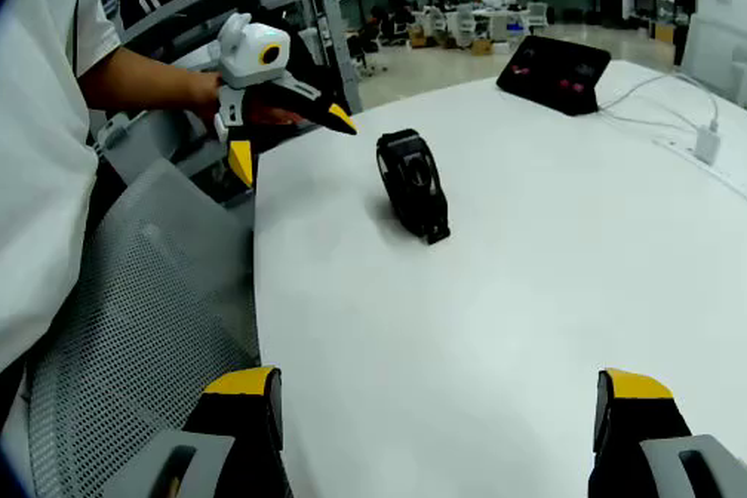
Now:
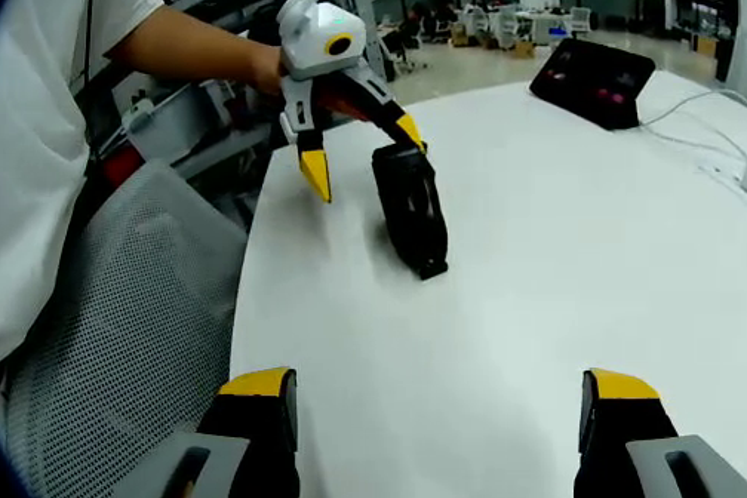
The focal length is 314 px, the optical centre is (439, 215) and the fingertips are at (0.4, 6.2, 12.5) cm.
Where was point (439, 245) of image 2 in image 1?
[442, 214]
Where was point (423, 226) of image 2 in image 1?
[425, 199]
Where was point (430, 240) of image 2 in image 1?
[433, 211]
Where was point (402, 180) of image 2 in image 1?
[406, 161]
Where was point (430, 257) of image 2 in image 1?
[435, 224]
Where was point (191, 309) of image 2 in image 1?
[207, 298]
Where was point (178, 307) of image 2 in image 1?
[195, 297]
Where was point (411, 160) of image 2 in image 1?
[412, 144]
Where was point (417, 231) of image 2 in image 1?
[420, 204]
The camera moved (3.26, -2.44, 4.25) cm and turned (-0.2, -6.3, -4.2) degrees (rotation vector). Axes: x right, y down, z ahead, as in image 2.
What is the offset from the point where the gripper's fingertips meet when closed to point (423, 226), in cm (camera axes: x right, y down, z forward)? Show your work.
Same point in image 1: (425, 199)
Lens distortion: small
Corrected for the turn = (425, 199) rotated by (0.2, 6.3, 4.2) degrees = (461, 198)
Parallax in x = 461 − 423 = 38 px
Pixels from centre = 461 − 439 = 22 px
Depth = (focal length × move right − pixels from centre × move ahead) / parallax = (314 × 3.26 − 22 × 4.25) / 38 = (1023.64 − 93.5) / 38 = 930.14 / 38 = 24.5 cm
Right of the camera = (x − centre x) × depth / focal length = (423 − 439) × 24.5 / 314 = -1.2 cm
Down from the camera = (y − centre y) × depth / focal length = (226 − 215) × 24.5 / 314 = 0.9 cm
Offset = (right, down, depth) − fingertips = (-1.2, 0.9, 24.5) − (0.4, 6.2, 12.5) = (-1.6, -5.3, 12.0) cm
Is that point where the fingertips would close? no
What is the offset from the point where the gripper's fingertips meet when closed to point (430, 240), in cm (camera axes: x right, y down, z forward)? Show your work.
Same point in image 1: (433, 211)
Lens distortion: small
Corrected for the turn = (433, 211) rotated by (0.2, 6.3, 4.2) degrees = (468, 211)
Parallax in x = 468 − 430 = 38 px
Pixels from centre = 468 − 439 = 29 px
Depth = (focal length × move right − pixels from centre × move ahead) / parallax = (314 × 3.26 − 29 × 4.25) / 38 = (1023.64 − 123.25) / 38 = 900.39 / 38 = 23.7 cm
Right of the camera = (x − centre x) × depth / focal length = (430 − 439) × 23.7 / 314 = -0.7 cm
Down from the camera = (y − centre y) × depth / focal length = (240 − 215) × 23.7 / 314 = 1.9 cm
Offset = (right, down, depth) − fingertips = (-0.7, 1.9, 23.7) − (0.4, 6.2, 12.5) = (-1.1, -4.3, 11.2) cm
Is that point where the fingertips would close? no
